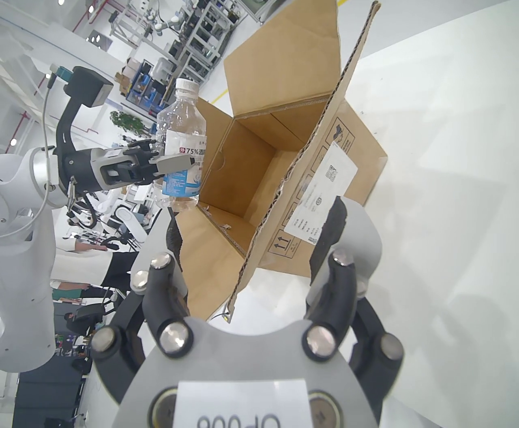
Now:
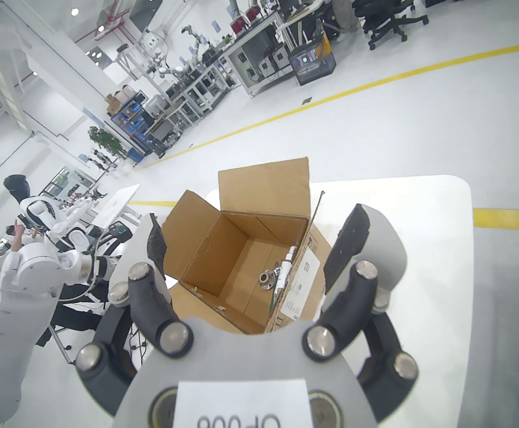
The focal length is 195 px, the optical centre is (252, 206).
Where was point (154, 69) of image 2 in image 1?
[150, 30]
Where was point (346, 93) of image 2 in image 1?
out of view
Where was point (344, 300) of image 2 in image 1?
on the gripper
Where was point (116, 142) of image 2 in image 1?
[138, 121]
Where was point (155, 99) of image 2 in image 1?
[160, 64]
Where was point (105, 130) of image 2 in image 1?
[125, 112]
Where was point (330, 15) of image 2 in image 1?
out of view
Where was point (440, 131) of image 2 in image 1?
out of view
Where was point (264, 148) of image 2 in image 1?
hidden
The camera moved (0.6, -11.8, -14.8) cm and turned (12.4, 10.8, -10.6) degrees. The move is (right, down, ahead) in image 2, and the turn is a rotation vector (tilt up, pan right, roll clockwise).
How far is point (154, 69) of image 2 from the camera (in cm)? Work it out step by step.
Match in image 1: (150, 30)
Lens distortion: too large to triangulate
Depth by eye: about 510.8 cm
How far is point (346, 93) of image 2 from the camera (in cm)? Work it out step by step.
Match in image 1: out of view, so can't triangulate
Depth by eye: about 201.4 cm
